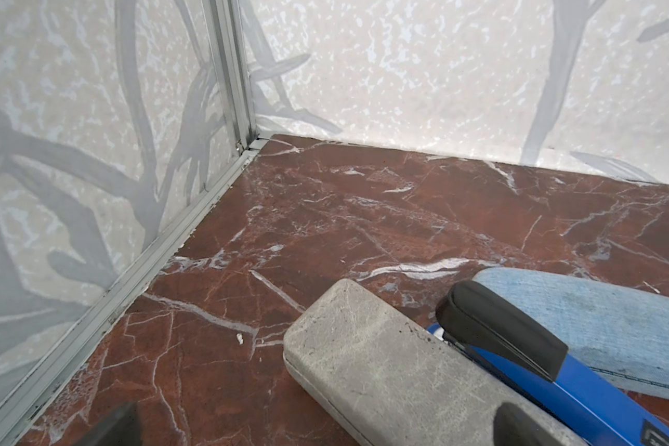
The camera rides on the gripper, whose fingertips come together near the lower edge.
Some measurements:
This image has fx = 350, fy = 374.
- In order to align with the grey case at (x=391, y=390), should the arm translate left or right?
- right
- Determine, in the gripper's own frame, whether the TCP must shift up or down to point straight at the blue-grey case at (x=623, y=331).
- down
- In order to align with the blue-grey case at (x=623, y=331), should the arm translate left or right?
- right
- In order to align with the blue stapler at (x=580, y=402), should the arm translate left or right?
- right
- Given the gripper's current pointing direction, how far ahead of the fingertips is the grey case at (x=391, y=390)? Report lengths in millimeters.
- 72 millimeters
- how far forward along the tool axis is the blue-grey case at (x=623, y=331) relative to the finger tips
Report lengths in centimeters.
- 9.7 centimeters
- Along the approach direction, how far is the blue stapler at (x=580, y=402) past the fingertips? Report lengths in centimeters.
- 5.5 centimeters
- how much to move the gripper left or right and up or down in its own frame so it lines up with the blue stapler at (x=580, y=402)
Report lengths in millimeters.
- right 130 millimeters, down 62 millimeters
